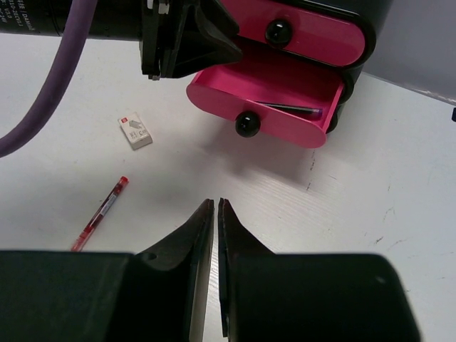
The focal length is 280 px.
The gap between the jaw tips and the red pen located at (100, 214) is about 260 millimetres.
